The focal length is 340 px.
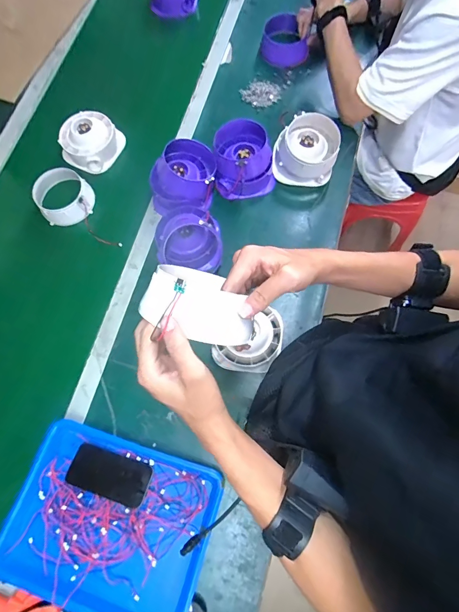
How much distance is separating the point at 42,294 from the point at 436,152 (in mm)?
1210

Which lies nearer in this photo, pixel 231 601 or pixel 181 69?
pixel 231 601

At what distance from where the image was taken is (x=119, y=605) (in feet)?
1.762

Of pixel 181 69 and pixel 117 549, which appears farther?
pixel 181 69

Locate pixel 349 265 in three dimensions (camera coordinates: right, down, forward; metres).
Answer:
(0.131, -0.043, 0.367)

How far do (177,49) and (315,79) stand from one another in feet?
1.656

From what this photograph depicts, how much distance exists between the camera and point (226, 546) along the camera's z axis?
0.583m

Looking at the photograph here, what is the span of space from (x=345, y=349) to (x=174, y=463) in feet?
1.266

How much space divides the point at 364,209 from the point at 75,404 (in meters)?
1.014

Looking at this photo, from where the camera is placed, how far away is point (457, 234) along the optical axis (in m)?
1.499

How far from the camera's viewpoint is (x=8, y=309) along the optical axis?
1.049 m

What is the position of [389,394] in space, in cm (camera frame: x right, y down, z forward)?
(15.0, 8.4, 31.8)

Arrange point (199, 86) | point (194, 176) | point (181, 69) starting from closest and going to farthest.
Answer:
point (194, 176)
point (199, 86)
point (181, 69)

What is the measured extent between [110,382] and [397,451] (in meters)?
0.540

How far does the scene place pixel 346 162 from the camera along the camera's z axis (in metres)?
0.814

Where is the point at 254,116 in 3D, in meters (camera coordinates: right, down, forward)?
(0.064, -0.480, 0.864)

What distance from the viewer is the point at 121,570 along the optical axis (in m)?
0.546

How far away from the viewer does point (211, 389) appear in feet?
1.054

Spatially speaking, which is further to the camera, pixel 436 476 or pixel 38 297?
pixel 38 297

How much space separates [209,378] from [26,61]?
1228mm

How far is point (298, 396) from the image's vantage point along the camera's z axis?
411 mm

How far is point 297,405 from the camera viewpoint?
1.335 feet

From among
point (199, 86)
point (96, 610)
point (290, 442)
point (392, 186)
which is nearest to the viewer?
point (290, 442)
